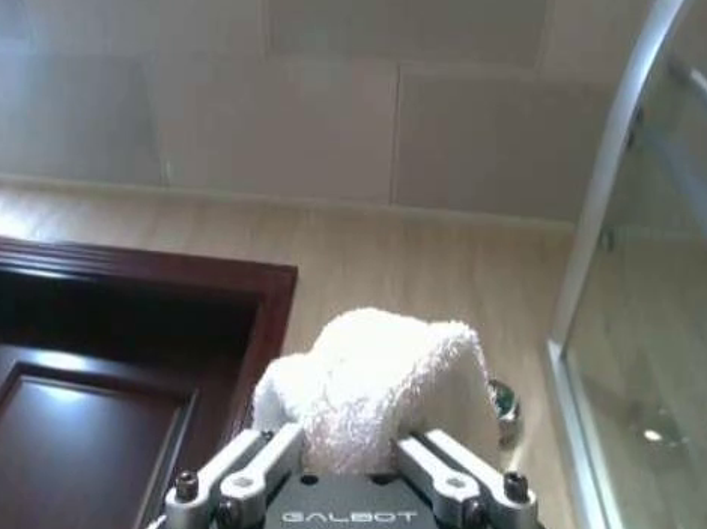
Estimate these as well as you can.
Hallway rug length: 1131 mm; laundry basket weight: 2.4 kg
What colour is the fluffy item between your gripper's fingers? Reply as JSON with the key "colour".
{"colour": "white"}
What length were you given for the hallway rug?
1131 mm
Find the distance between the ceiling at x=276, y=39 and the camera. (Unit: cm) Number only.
111.1
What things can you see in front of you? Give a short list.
Towel, door, door frame, wall, ceiling, glass panel, gripper
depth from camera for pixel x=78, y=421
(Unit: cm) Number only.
98.7
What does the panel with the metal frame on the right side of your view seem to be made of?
It seems to be made of clear glass.
